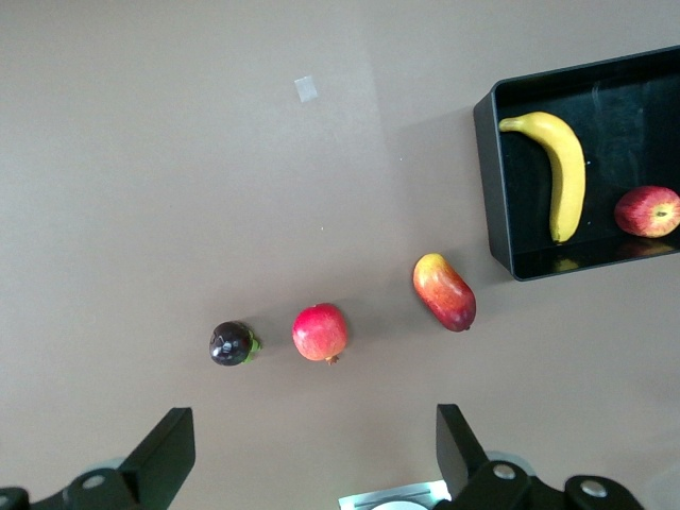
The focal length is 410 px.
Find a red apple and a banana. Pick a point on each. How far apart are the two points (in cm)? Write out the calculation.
Red apple: at (648, 211), depth ≈ 53.4 cm
Banana: at (542, 126), depth ≈ 53.2 cm
Gap across the image ≈ 17.9 cm
Depth gap = 53.4 − 53.2 = 0.2 cm
Total distance = √(gap across the image² + depth gap²) = √(17.9² + 0.2²) = 17.9 cm
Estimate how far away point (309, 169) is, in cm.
57.8
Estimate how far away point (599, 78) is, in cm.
54.1
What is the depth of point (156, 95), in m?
0.554
